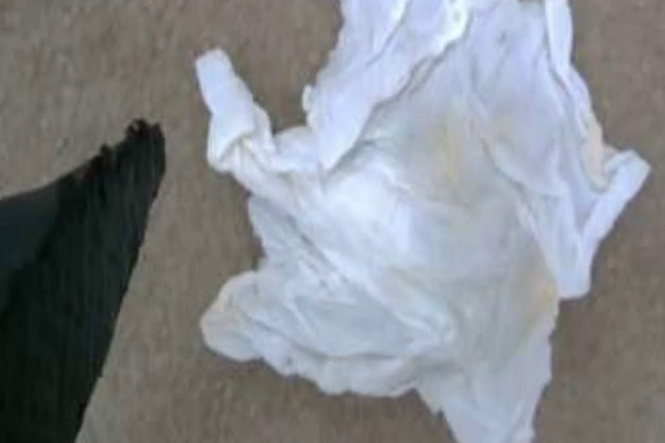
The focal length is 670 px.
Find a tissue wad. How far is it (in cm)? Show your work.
Location: (423, 168)
Opposite edges: (198, 59), (606, 237)
Span in pixels = sqrt((606 - 198)**2 + (237 - 59)**2) = 445 px
True span ~ 11.8 cm
Depth = focal length * true span / span in pixels = 670 * 11.8 / 445 = 17.8 cm
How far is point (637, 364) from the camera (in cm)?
18.1
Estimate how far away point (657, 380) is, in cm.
18.1
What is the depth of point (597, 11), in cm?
19.4
